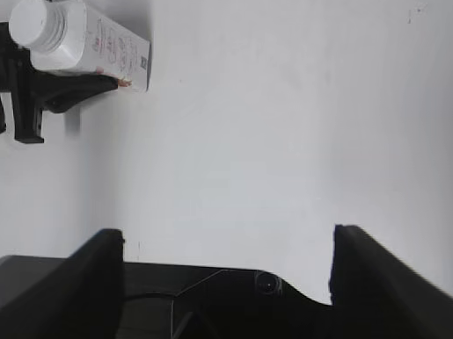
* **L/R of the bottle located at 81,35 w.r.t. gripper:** left
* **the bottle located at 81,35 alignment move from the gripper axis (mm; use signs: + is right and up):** [-109, 28]
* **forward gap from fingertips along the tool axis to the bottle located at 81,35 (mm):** 254
